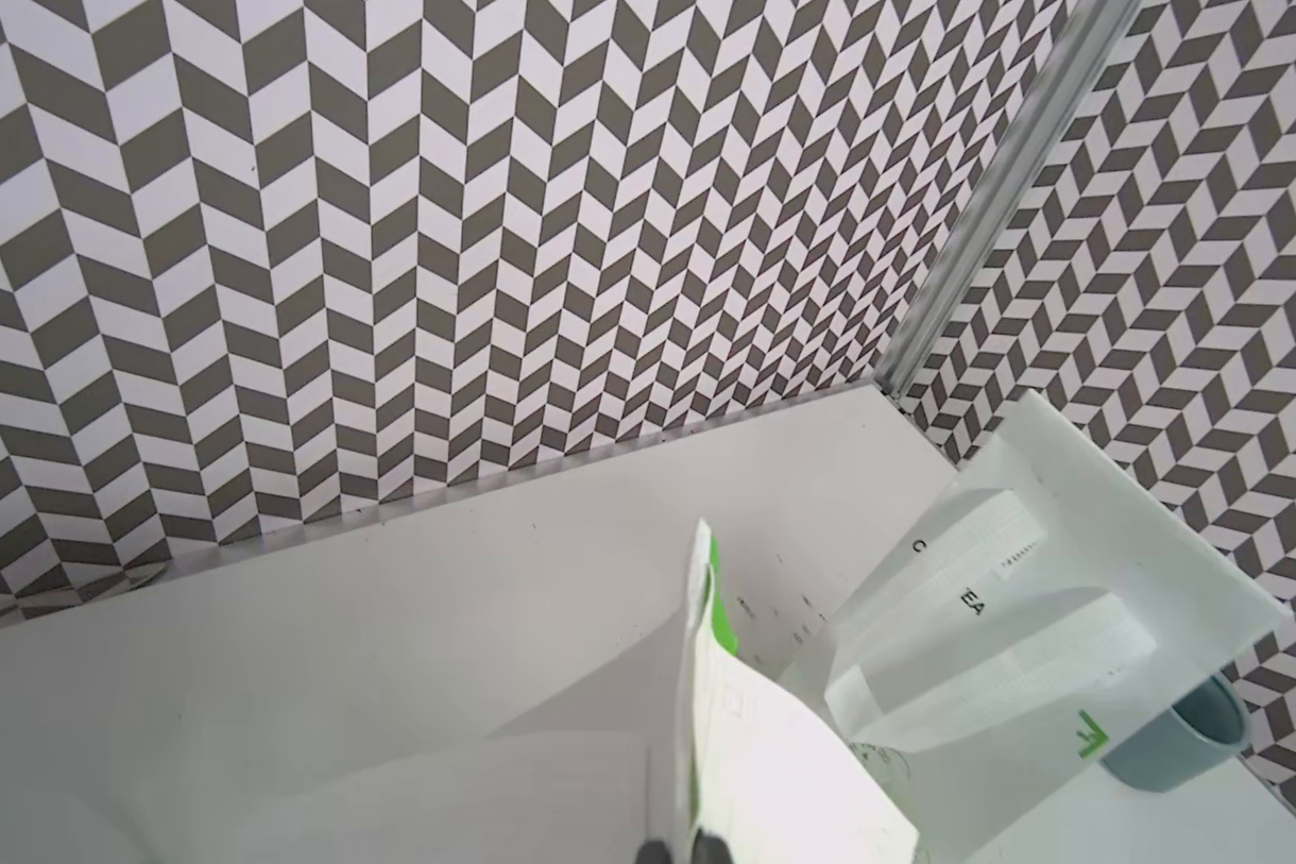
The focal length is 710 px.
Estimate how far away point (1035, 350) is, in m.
0.679
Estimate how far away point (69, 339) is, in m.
0.329
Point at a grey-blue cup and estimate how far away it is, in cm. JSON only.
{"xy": [1204, 732], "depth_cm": 49.1}
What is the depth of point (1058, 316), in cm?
65.4
